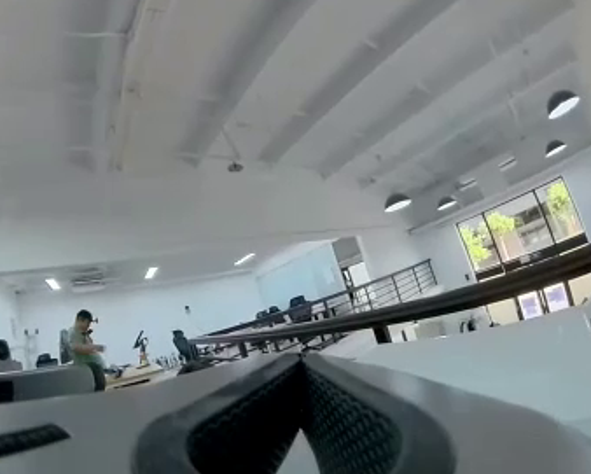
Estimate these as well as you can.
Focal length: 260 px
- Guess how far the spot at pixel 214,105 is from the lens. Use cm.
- It's roughly 324.1 cm from the lens.
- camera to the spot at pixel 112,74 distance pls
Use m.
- The camera is 2.081 m from the spot at pixel 112,74.
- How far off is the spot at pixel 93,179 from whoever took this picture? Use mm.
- Estimated at 3307 mm.
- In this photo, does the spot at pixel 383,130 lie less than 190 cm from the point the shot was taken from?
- No.
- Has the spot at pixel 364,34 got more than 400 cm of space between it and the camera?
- No.
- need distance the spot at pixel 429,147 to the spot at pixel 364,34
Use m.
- I'd say 3.223 m.
